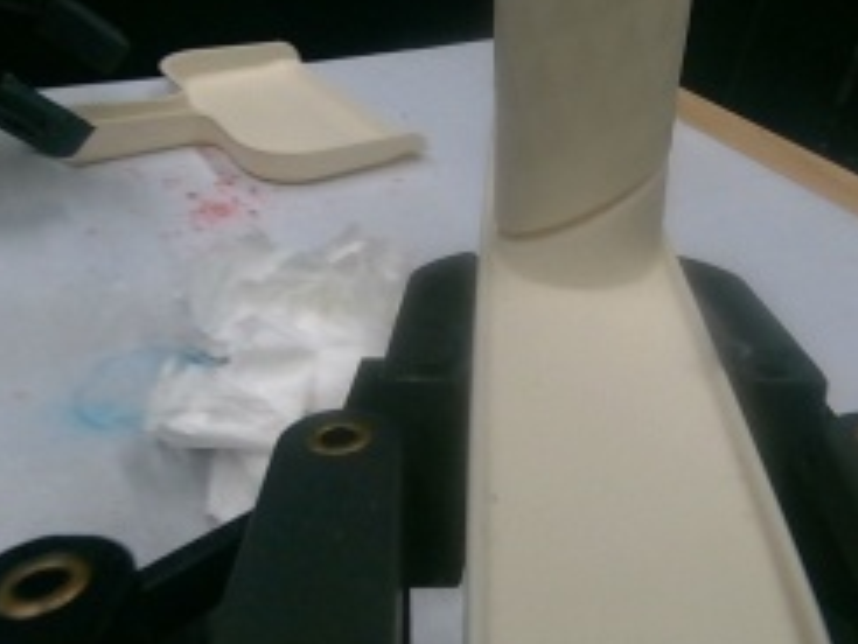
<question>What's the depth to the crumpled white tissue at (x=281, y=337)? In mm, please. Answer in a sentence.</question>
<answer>The crumpled white tissue at (x=281, y=337) sits about 278 millimetres away.</answer>
